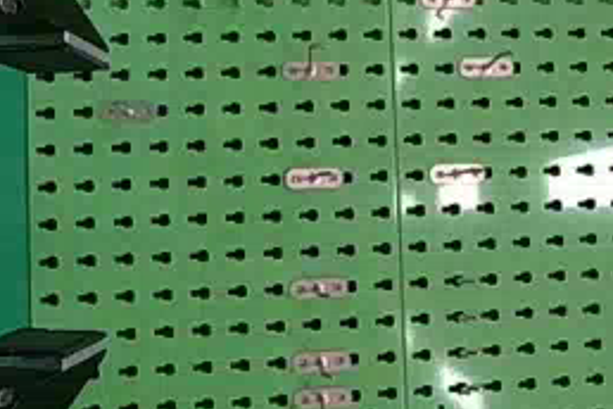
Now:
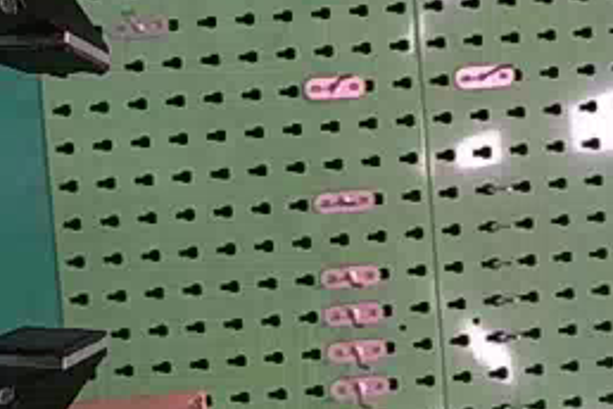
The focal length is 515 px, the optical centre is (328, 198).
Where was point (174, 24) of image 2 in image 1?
[163, 110]
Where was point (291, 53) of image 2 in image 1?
[273, 143]
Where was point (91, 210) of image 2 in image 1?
[69, 286]
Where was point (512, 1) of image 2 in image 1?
[485, 103]
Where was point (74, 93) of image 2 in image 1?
[60, 171]
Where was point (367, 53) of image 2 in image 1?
[346, 146]
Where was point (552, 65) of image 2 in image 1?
[520, 165]
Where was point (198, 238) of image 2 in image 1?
[173, 319]
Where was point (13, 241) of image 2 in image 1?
out of view
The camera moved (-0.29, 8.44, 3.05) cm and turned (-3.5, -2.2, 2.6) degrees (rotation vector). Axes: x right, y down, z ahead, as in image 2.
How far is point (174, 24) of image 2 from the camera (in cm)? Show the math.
Match in image 1: (163, 110)
Lens distortion: small
Corrected for the turn = (163, 110) rotated by (3.5, 2.2, -2.6) degrees = (178, 86)
Shift in y = 86 - 24 = 62 px
Pixels from centre = 86 - 198 = -112 px
Depth = (focal length * move down - pixels from centre * move ahead) / shift = (515 * 8.44 - (-112) * 3.05) / 62 = (4346.6 - (-341.6)) / 62 = 4688.2 / 62 = 75.6 cm
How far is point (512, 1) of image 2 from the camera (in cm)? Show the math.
Match in image 1: (485, 103)
Lens distortion: small
Corrected for the turn = (485, 103) rotated by (3.5, 2.2, -2.6) degrees = (504, 61)
Shift in y = 61 - 1 = 60 px
Pixels from centre = 61 - 198 = -137 px
Depth = (focal length * move down - pixels from centre * move ahead) / shift = (515 * 8.44 - (-137) * 3.05) / 60 = (4346.6 - (-417.85)) / 60 = 4764.45 / 60 = 79.4 cm
